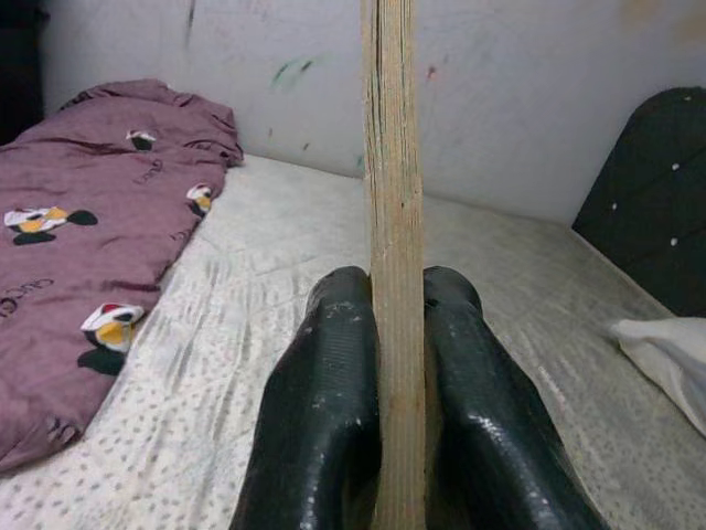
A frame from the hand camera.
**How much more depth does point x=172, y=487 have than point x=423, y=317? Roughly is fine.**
39 cm.

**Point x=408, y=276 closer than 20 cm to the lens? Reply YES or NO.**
YES.

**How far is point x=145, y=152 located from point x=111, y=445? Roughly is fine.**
82 cm.

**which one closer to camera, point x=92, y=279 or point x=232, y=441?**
Point x=232, y=441.

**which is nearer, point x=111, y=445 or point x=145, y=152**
Point x=111, y=445.

